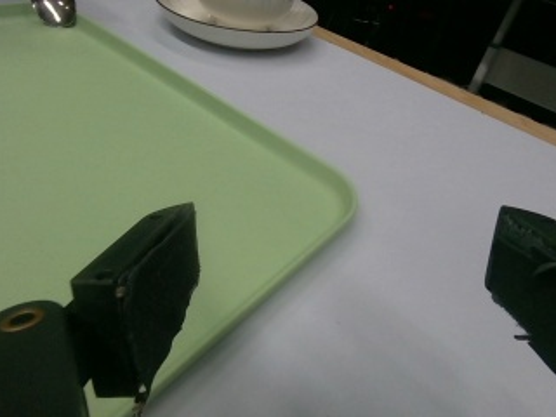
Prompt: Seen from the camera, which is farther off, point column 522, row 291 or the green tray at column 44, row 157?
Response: green tray at column 44, row 157

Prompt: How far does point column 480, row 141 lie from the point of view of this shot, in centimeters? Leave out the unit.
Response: 33.3

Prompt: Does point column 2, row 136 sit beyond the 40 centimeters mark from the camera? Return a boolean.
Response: False

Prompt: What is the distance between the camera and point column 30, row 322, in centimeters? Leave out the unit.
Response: 6.3

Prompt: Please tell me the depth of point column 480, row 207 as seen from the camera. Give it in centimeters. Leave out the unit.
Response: 26.2

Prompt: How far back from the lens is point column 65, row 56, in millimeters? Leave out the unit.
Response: 332

